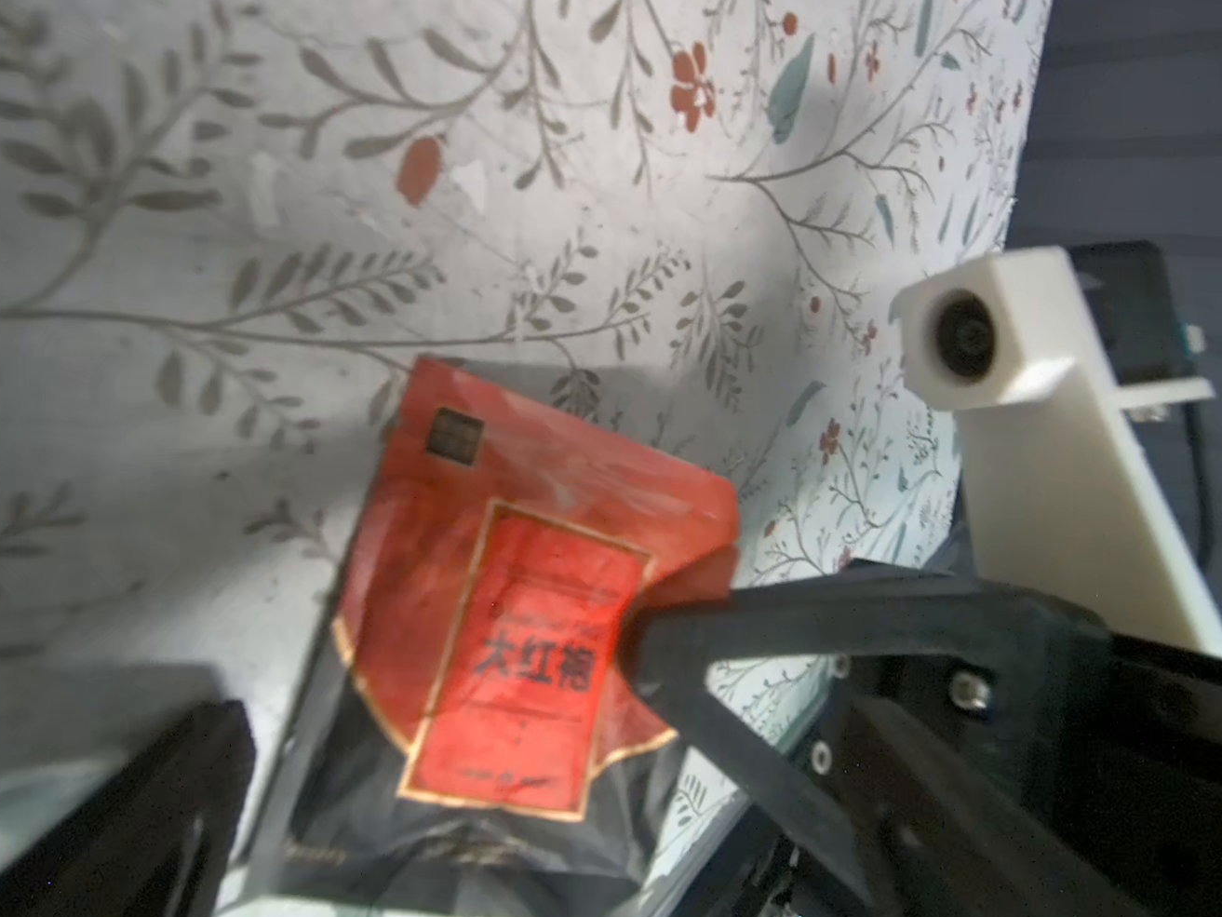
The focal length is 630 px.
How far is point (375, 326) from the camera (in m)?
0.103
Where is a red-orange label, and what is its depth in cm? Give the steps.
Location: (503, 748)
Edge pixels: (489, 805), (573, 526)
Size in the image = sqrt((573 - 489)^2 + (805 - 526)^2) = 291 px
Physical size: about 5.5 cm
Distance from the camera = focal length * physical size / size in the image = 630 * 5.5 / 291 = 11.9 cm
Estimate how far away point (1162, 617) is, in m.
0.132
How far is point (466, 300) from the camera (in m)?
0.115
